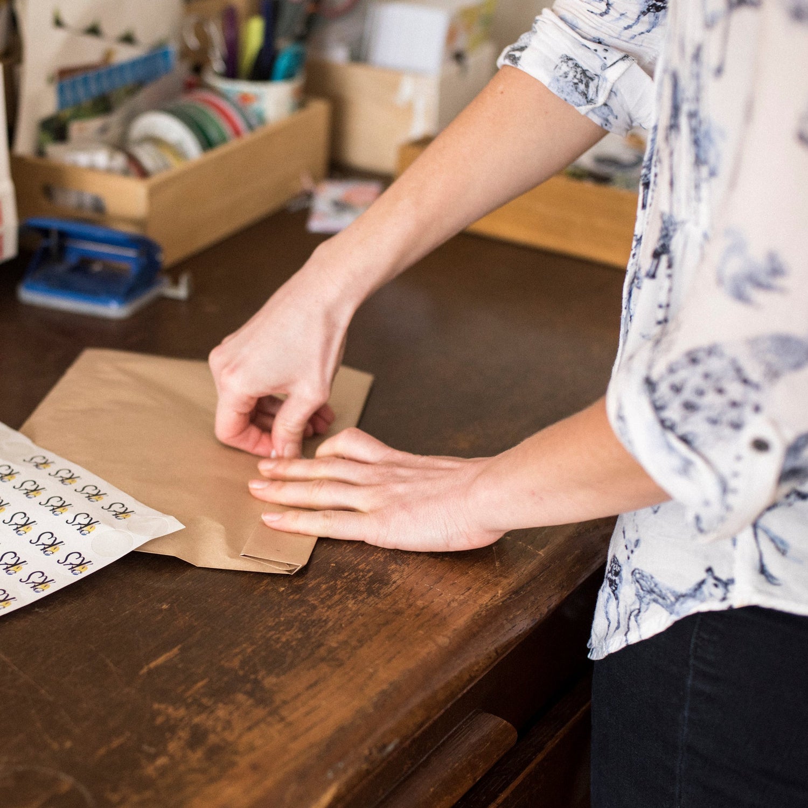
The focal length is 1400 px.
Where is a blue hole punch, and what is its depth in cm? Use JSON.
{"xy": [95, 270], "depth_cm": 115.0}
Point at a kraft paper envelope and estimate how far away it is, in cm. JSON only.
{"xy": [175, 453], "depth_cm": 94.3}
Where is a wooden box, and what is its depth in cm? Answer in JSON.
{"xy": [188, 186], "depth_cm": 120.4}
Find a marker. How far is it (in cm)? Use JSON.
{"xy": [230, 40], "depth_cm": 132.7}
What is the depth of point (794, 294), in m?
0.71
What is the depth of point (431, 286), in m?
1.22
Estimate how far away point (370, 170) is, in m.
1.47
